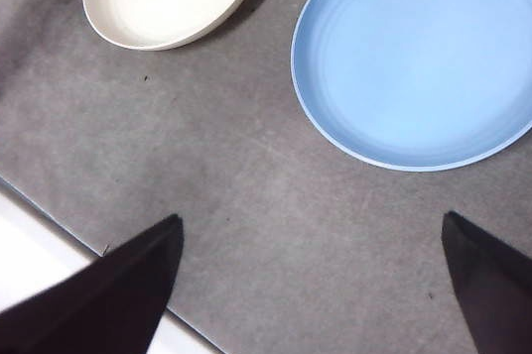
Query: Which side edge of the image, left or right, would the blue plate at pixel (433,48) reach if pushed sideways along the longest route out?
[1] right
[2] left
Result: [2] left
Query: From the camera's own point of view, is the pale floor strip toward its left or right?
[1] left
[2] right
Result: [1] left
